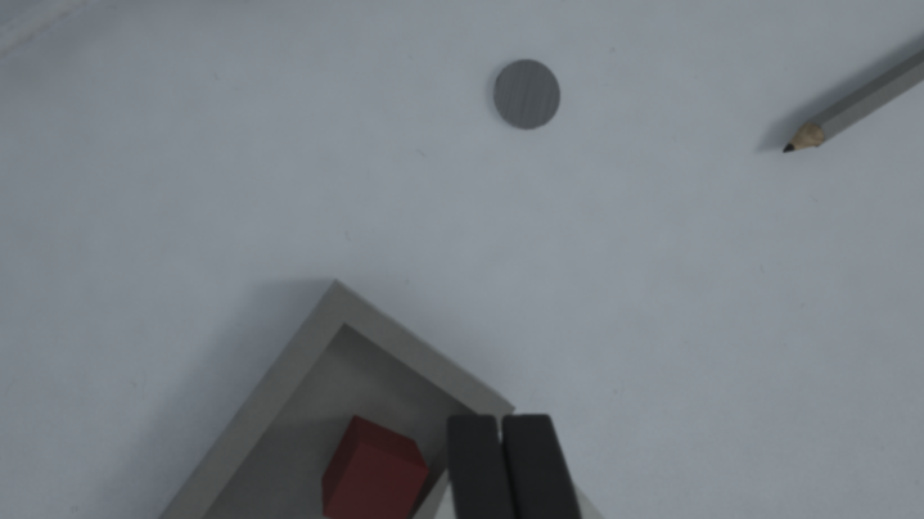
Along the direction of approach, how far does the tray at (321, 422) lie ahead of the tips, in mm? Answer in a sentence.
Looking down the gripper's axis, the fingertips are behind the tray at (321, 422) by 59 millimetres.
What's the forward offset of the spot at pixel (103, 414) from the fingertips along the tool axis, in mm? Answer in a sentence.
Projected onto the approach axis, the distance from the fingertips to the spot at pixel (103, 414) comes to 50 millimetres.
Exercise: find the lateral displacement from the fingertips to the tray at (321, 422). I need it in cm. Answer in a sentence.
The lateral offset of the tray at (321, 422) from the gripper fingertips is 4.6 centimetres to the left.
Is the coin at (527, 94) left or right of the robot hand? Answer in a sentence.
The lateral correction needed for the coin at (527, 94) is to the right.
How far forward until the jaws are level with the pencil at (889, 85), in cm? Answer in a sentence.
The gripper's remaining advance to be level with the pencil at (889, 85) is 12.3 centimetres.
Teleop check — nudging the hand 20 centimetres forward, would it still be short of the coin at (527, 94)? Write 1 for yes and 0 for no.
0
